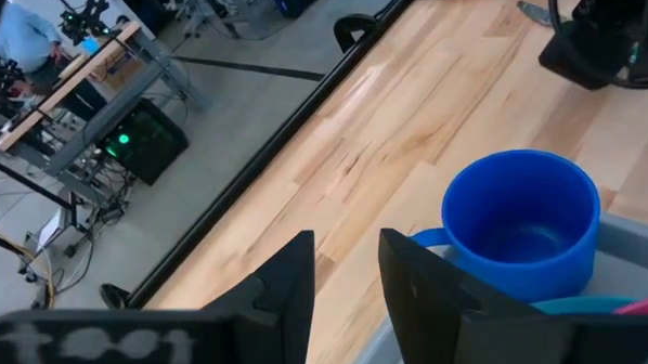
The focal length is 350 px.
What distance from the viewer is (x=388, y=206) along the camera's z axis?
38.7 cm

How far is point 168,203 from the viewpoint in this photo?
245.9 cm

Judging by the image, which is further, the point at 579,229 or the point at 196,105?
the point at 196,105

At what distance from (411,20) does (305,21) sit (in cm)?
293.5

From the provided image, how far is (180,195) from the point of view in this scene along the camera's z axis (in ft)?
8.055

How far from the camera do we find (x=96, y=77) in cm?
271.0

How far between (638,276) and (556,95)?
0.664 ft

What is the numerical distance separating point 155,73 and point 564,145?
310.0 cm

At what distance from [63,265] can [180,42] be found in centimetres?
355.2

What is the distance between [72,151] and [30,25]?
0.995 m

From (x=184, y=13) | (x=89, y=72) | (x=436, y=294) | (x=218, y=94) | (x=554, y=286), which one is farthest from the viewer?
(x=184, y=13)

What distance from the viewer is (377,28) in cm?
60.8

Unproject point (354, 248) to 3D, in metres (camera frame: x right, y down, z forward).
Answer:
(0.033, 0.071, 0.374)

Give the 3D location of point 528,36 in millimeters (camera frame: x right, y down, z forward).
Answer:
(255, -182, 441)

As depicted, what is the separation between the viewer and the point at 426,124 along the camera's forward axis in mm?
435

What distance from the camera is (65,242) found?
2877mm

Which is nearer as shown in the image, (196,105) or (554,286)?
(554,286)

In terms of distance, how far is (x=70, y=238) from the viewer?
2879 millimetres

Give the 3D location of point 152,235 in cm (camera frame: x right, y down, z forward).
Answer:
(-114.9, 35.8, 231.3)

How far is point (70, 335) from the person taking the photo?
0.111ft

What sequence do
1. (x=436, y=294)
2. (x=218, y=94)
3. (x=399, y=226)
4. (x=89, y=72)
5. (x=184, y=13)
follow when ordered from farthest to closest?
(x=184, y=13) > (x=218, y=94) > (x=89, y=72) > (x=399, y=226) > (x=436, y=294)

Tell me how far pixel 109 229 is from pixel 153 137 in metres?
0.794

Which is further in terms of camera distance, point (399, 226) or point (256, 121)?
point (256, 121)
